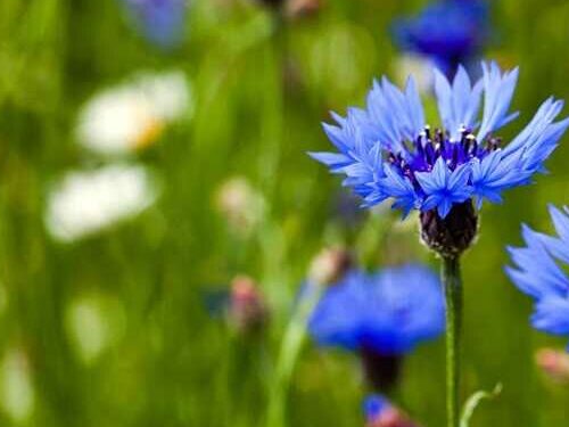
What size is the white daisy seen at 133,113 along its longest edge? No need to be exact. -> It's 0.04 m long.
